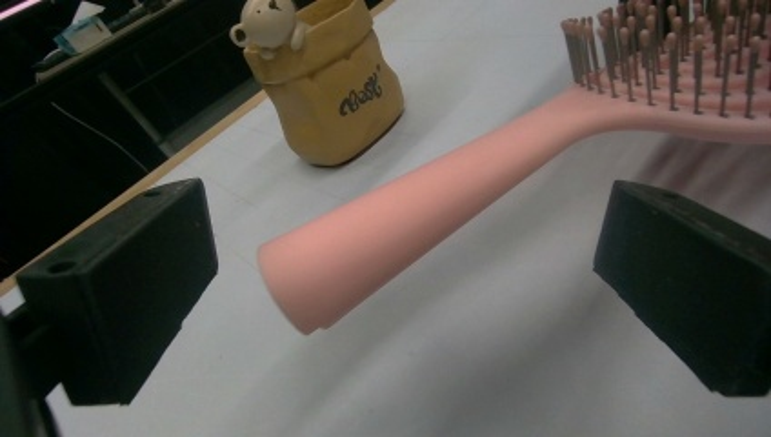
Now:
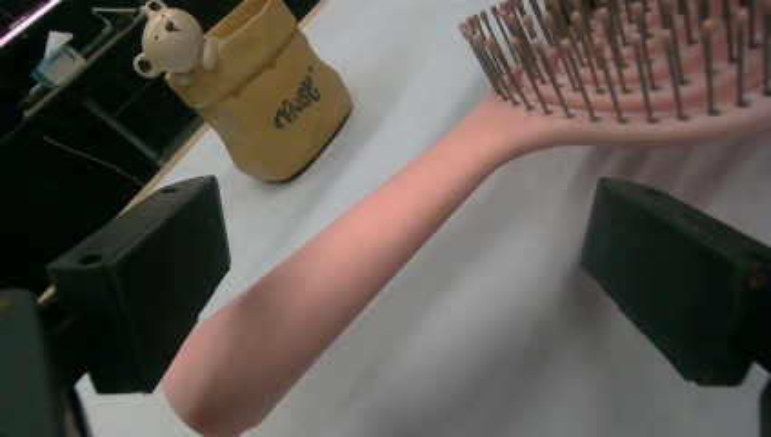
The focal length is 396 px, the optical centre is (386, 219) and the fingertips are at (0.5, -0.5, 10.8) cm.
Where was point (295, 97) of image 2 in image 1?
[361, 89]
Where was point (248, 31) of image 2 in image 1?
[334, 22]
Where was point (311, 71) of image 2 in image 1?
[378, 69]
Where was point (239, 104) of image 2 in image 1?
[312, 86]
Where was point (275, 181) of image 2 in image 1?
[323, 165]
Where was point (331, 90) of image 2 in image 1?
[391, 90]
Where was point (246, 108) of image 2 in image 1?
[317, 91]
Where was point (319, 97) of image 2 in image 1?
[380, 94]
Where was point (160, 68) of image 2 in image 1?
[253, 40]
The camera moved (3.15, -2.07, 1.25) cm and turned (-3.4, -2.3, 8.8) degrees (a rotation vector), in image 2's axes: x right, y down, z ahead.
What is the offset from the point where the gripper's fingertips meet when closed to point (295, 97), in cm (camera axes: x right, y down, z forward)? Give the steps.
In image 1: (361, 89)
Lens distortion: small
Without the rotation = (361, 89) rotated by (3.4, 2.3, -8.8) degrees = (355, 67)
Parallax in x = 355 - 295 = 60 px
Pixels from centre = 355 - 386 = -31 px
Depth = (focal length × move right - pixels from centre × move ahead) / parallax = (396 × 3.15 - (-31) × 1.25) / 60 = (1247.4 - (-38.75)) / 60 = 1286.15 / 60 = 21.4 cm
Right of the camera = (x - centre x) × depth / focal length = (295 - 386) × 21.4 / 396 = -4.9 cm
Down from the camera = (y - centre y) × depth / focal length = (97 - 219) × 21.4 / 396 = -6.6 cm
Offset = (right, down, depth) - fingertips = (-4.9, -6.6, 21.4) - (0.5, -0.5, 10.8) = (-5.4, -6.1, 10.6) cm
Between the fingers? no
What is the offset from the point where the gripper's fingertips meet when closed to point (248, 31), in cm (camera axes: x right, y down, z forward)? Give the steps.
In image 1: (334, 22)
Lens distortion: small
Without the rotation = (334, 22) rotated by (3.4, 2.3, -8.8) degrees = (317, 3)
Parallax in x = 317 - 248 = 69 px
Pixels from centre = 317 - 386 = -69 px
Depth = (focal length × move right - pixels from centre × move ahead) / parallax = (396 × 3.15 - (-69) × 1.25) / 69 = (1247.4 - (-86.25)) / 69 = 1333.65 / 69 = 19.3 cm
Right of the camera = (x - centre x) × depth / focal length = (248 - 386) × 19.3 / 396 = -6.7 cm
Down from the camera = (y - centre y) × depth / focal length = (31 - 219) × 19.3 / 396 = -9.2 cm
Offset = (right, down, depth) - fingertips = (-6.7, -9.2, 19.3) - (0.5, -0.5, 10.8) = (-7.2, -8.7, 8.5) cm
Between the fingers? no
